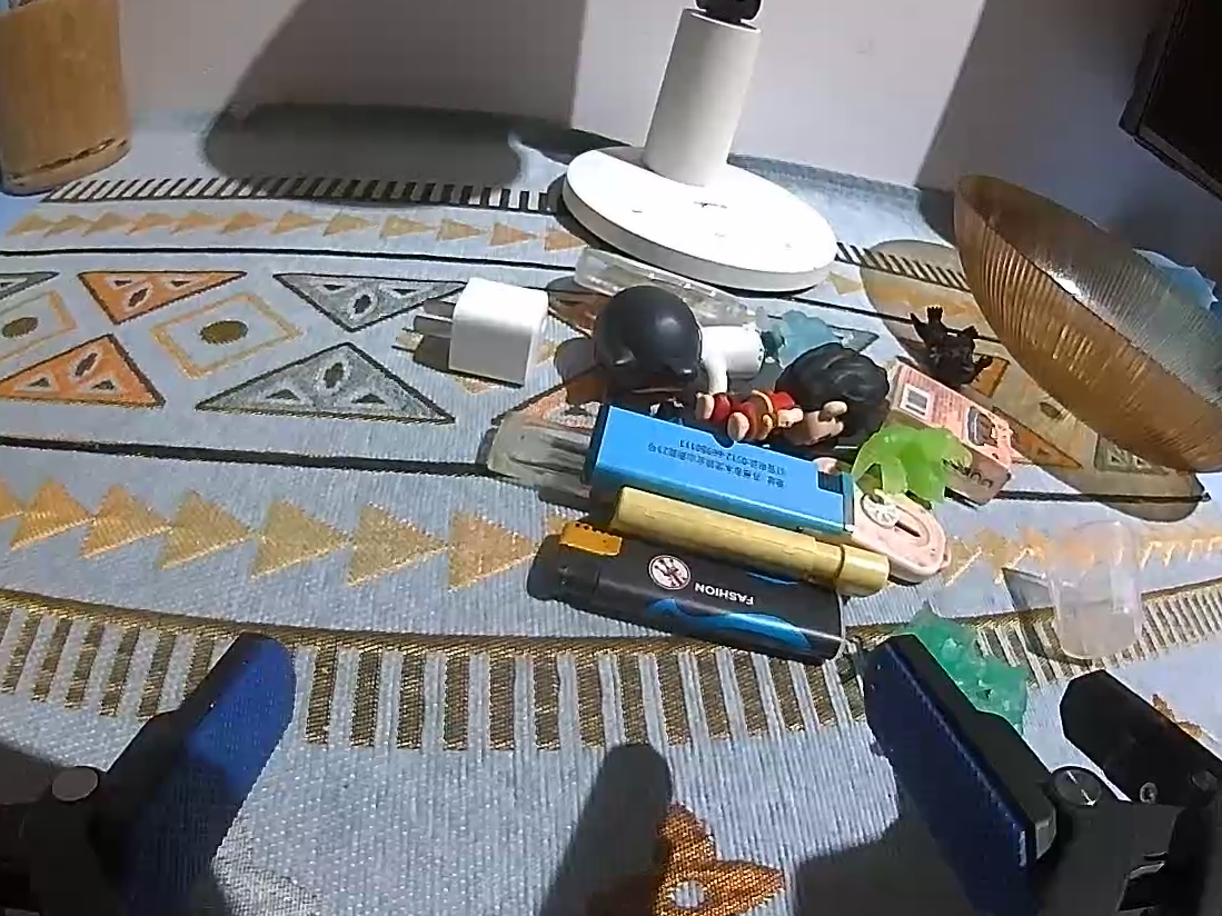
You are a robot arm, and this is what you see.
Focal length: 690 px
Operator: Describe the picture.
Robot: A gripper reaches over a patterned cloth holding a cluster of small items, including lighters, a white plug, toy figures and green pieces, with a white stand and an amber bowl behind them.
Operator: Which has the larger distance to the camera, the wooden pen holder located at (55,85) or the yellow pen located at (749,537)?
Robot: wooden pen holder
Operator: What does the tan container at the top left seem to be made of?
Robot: It seems to be made of wood or bamboo.
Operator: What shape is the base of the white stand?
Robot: The base of the white stand is round and flat.
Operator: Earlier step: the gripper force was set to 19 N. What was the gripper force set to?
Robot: The gripper force was set to 19 N.
